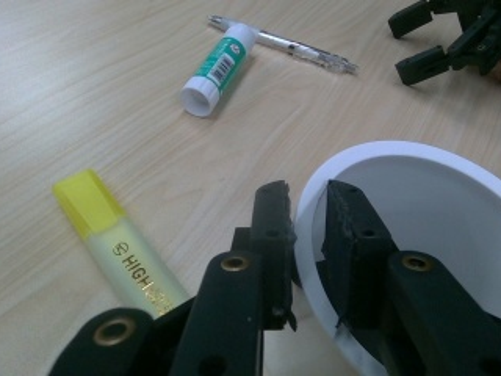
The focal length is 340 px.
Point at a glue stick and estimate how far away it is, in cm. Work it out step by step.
Pixel: (205, 85)
Endpoints: (205, 61), (232, 77)
Size in the image = √((232 - 205)² + (77 - 61)²) = 31 px
True size ≈ 2.2 cm
Depth = focal length · true size / size in the image = 340 · 2.2 / 31 = 24.1 cm
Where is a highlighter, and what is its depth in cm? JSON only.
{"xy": [146, 285], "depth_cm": 15.9}
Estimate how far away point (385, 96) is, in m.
0.30
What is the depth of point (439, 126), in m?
0.29
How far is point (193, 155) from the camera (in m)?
0.23
